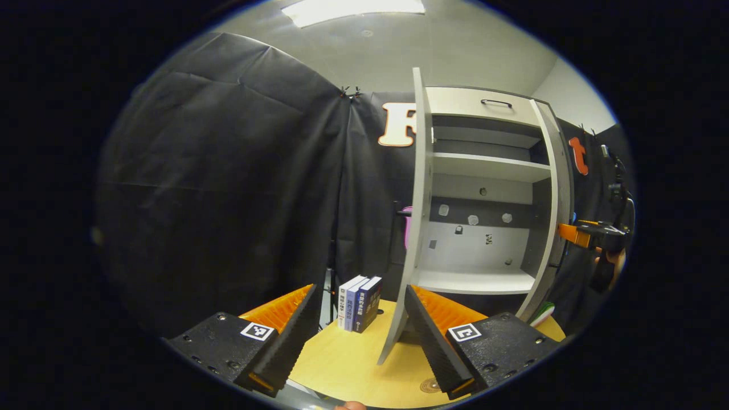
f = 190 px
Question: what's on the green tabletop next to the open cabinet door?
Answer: the tabletop is actually yellowish, and there are some books standing on it.

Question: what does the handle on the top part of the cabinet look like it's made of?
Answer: dark metal

Question: From the viewpoint of this shot, is the cabinet at (484, 171) under 1 m away?
Answer: Yes.

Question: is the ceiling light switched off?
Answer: no, the ceiling light is on.

Question: Which of the point at (393, 117) or the point at (448, 179) is the shorter distance from the camera?
Answer: The point at (448, 179).

